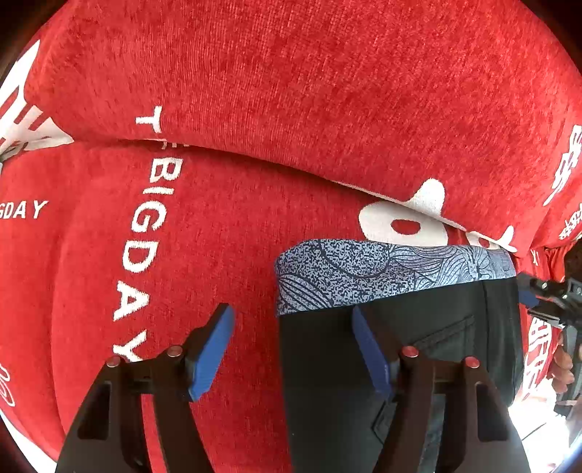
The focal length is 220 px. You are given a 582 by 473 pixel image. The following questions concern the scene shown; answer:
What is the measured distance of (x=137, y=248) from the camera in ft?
0.509

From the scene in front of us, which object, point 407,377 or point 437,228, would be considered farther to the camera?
point 437,228

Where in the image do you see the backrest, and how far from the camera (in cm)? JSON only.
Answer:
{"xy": [327, 80], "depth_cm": 10.9}

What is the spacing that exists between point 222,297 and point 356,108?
16.7 cm

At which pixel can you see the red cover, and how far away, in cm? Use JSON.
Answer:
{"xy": [226, 226], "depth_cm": 17.8}

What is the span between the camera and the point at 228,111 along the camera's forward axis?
132 mm

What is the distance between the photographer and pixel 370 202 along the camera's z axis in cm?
21.8

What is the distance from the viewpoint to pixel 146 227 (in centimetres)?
16.2

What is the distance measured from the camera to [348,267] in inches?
5.20

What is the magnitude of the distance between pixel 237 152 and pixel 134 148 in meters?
0.124

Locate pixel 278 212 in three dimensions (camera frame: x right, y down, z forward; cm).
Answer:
(-1.3, -3.0, 19.3)

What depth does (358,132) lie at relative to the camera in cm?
14.3

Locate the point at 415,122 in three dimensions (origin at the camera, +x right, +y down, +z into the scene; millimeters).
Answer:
(91, -93, 129)

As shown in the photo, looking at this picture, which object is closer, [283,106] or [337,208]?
[283,106]

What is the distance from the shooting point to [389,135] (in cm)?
14.2

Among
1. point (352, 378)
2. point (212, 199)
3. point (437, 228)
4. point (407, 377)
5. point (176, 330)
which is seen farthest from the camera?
point (437, 228)

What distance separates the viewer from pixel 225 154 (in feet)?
0.640

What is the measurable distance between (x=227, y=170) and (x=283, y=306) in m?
0.134

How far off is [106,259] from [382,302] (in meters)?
0.221
